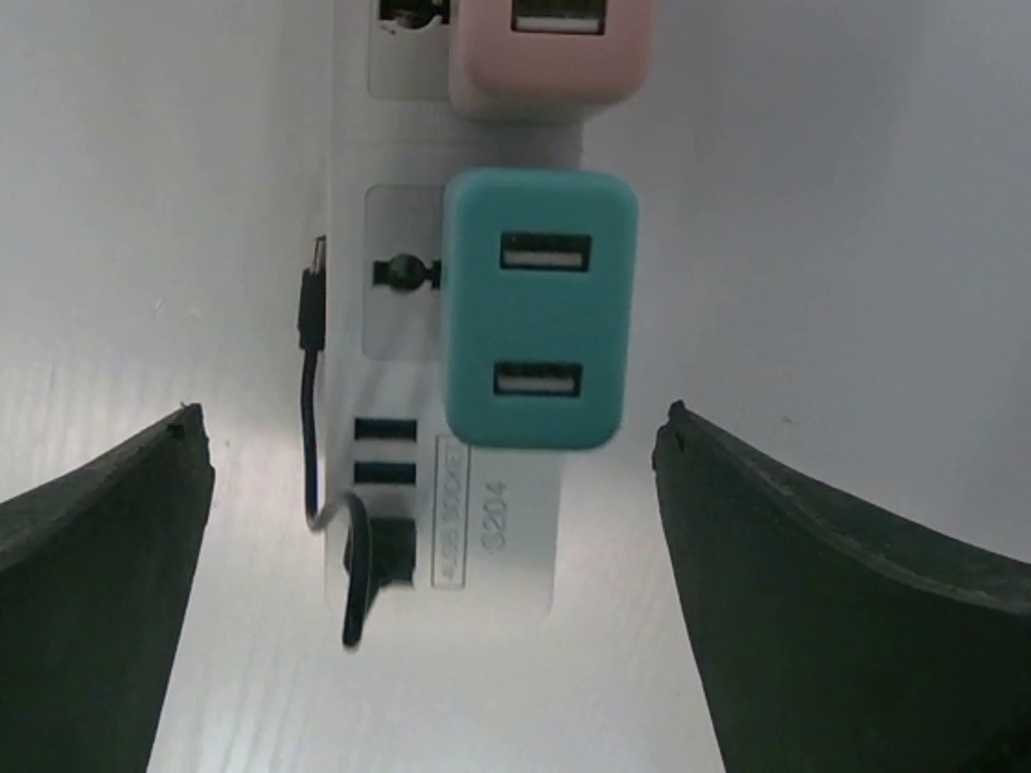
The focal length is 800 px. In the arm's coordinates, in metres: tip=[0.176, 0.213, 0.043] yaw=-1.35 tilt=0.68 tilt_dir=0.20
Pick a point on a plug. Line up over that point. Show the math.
Plug: pixel (542, 225)
Going straight down, the gripper lands at: (434, 405)
Offset right in the picture: about 0.014 m
Offset up in the picture: about 0.039 m
Picture right, in the arm's axes = (cos(yaw), sin(yaw)) = (cos(-1.35), sin(-1.35)) = (0.219, -0.976)
Picture up, in the arm's axes = (-sin(yaw), cos(yaw)) = (0.976, 0.219)
Move = offset right * picture right + offset up * picture up = 0.014 * (0.219, -0.976) + 0.039 * (0.976, 0.219) = (0.041, -0.005) m
Goal = tip + move = (0.176, 0.213) + (0.041, -0.005) = (0.217, 0.208) m
Distance to move = sqrt(0.041^2 + (-0.005)^2) = 0.041 m
Lined up to begin with (within 0.02 m)? 0.041 >= 0.02, so no
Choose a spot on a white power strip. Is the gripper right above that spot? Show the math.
White power strip: pixel (483, 497)
Going straight down, the gripper lands at: (434, 405)
Offset right in the picture: about 0.010 m
Offset up in the picture: about -0.020 m
Picture right, in the arm's axes = (cos(yaw), sin(yaw)) = (cos(-1.35), sin(-1.35)) = (0.219, -0.976)
Picture up, in the arm's axes = (-sin(yaw), cos(yaw)) = (0.976, 0.219)
Move = offset right * picture right + offset up * picture up = 0.010 * (0.219, -0.976) + (-0.020) * (0.976, 0.219) = (-0.017, -0.014) m
Goal = tip + move = (0.176, 0.213) + (-0.017, -0.014) = (0.159, 0.199) m
Distance to move = sqrt((-0.017)^2 + (-0.014)^2) = 0.022 m
Lined up (within 0.02 m)? 0.022 >= 0.02, so no
